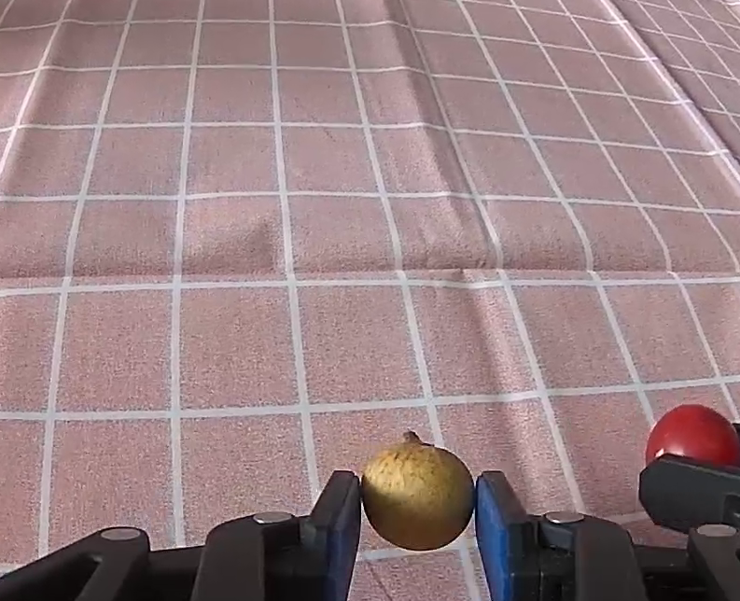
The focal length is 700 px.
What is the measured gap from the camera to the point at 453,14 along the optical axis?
15.36 inches

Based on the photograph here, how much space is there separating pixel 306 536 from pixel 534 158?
23.9 centimetres

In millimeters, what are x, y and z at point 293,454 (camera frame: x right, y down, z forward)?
(-22, 44, 198)

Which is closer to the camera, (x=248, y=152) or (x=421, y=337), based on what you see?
(x=421, y=337)

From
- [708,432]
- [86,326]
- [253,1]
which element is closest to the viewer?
[708,432]

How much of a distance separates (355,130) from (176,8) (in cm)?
14.1

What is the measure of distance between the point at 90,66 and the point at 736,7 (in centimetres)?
52.5

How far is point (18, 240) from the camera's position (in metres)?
0.23

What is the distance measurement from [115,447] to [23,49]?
232 millimetres

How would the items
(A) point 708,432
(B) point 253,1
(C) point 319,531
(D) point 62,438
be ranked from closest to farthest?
(C) point 319,531
(A) point 708,432
(D) point 62,438
(B) point 253,1

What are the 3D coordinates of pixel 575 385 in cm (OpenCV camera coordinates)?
(7.0, 2.9, 22.9)

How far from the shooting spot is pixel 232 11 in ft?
1.16

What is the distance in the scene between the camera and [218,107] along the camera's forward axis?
11.67 inches

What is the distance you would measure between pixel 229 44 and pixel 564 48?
195 millimetres

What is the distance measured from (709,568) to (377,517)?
0.08 meters

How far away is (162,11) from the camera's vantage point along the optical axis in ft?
1.14

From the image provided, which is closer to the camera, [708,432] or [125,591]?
[125,591]

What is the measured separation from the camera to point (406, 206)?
270mm

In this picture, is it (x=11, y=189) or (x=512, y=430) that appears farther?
(x=11, y=189)

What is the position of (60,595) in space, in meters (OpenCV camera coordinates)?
(-0.042, 0.039, 0.081)

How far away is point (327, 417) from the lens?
20.7 centimetres

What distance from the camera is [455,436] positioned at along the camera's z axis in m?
0.21

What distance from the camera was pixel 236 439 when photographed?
0.650 feet
